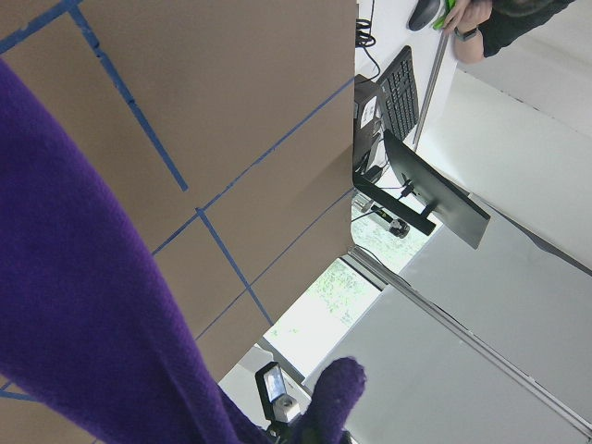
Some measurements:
Q: Which lies at the greater depth: point column 79, row 108 or point column 284, row 231?
A: Point column 284, row 231
Q: If I'm looking through this camera, how far away is point column 190, row 67? Roughly is fine.
A: 0.53 meters
Q: Check: point column 366, row 193 nearer than 2.9 meters to camera? Return a boolean.
A: True
Q: i need the depth for point column 249, row 296
Roughly is fine.
A: 1.14 meters
Q: Point column 289, row 209 — depth? Roughly is fine.
A: 1.00 meters
Q: distance from camera to point column 321, row 203? Roughly is fine.
A: 1.12 meters
Q: In the actual world, point column 190, row 67 is how far from point column 289, row 209? Roughly is fine.
A: 0.51 meters
